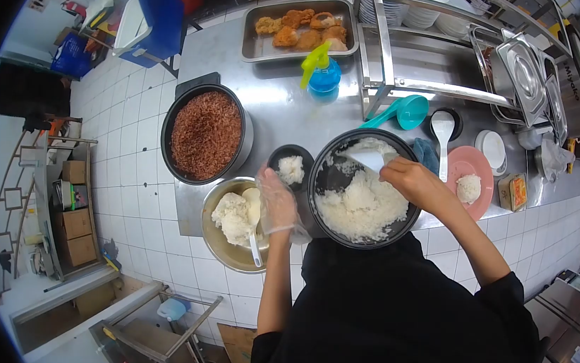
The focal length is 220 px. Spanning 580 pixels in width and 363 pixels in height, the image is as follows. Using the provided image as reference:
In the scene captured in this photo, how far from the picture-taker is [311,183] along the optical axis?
0.407m

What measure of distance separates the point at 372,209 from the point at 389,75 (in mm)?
311

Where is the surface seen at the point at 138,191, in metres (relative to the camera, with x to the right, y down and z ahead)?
(-1.396, 0.087, 1.636)

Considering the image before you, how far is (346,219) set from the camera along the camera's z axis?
483mm

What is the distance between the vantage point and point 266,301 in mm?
355

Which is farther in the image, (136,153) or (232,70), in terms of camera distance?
(136,153)

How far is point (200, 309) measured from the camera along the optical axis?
60.57 inches

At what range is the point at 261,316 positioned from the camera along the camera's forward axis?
353 millimetres

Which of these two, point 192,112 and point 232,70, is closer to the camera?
point 192,112

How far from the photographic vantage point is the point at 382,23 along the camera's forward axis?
0.251 m

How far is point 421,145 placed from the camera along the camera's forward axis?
43.1cm

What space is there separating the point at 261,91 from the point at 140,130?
168.8cm

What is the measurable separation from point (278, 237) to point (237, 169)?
0.240 m

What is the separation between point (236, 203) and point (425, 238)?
1223 mm

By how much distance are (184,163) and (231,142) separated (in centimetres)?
15.2

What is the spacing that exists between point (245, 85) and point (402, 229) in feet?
1.748

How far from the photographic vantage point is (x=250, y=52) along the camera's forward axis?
0.521 metres

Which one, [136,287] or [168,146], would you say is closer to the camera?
[168,146]

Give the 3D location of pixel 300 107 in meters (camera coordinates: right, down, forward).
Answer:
(0.026, -0.190, 0.535)

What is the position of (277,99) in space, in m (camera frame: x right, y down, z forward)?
(-0.034, -0.216, 0.544)

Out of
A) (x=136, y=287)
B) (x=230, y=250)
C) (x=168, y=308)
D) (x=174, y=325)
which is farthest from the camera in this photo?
(x=136, y=287)

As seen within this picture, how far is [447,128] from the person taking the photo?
1.435 feet

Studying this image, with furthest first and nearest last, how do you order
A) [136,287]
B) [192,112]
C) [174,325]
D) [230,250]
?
[136,287] > [174,325] > [230,250] > [192,112]
